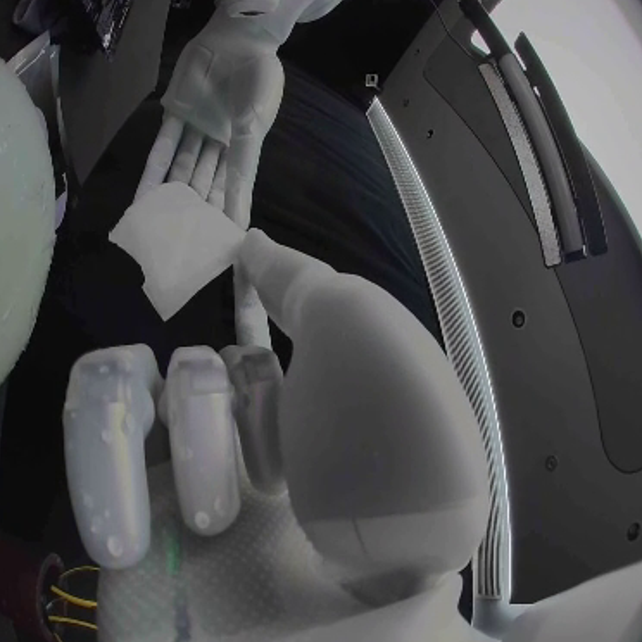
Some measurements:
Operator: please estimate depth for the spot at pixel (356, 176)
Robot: Depth: 152.8 centimetres.
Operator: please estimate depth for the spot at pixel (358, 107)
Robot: Depth: 239.1 centimetres.
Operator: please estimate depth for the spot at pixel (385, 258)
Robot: Depth: 135.3 centimetres.
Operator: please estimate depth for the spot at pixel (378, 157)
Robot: Depth: 198.4 centimetres.
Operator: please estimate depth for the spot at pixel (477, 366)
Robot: Depth: 123.7 centimetres.
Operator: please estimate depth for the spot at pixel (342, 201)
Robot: Depth: 128.6 centimetres.
